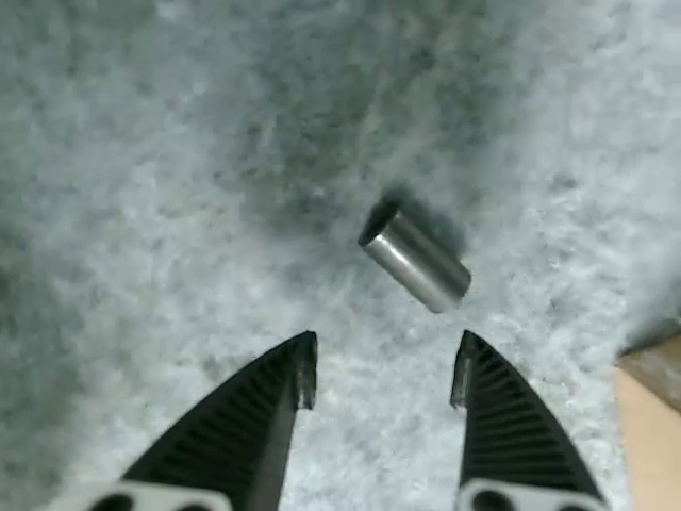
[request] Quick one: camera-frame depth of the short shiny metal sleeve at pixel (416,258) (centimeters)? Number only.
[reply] 15.4
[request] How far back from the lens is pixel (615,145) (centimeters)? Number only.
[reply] 15.9
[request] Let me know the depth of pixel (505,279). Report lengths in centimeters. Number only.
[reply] 16.4
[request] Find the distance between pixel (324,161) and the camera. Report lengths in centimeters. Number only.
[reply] 14.4
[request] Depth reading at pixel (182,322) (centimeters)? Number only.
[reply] 15.0
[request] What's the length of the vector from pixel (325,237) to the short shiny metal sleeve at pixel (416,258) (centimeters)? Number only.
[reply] 3.0
